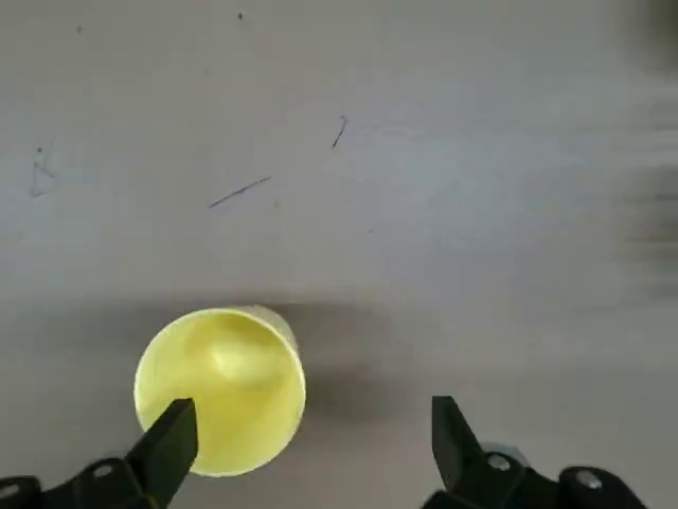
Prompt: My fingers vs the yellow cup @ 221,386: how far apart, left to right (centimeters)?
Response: Left: 6.4cm.

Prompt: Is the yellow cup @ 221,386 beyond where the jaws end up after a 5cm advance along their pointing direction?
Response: Yes.

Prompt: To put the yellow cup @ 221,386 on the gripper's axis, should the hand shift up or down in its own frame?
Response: Down.

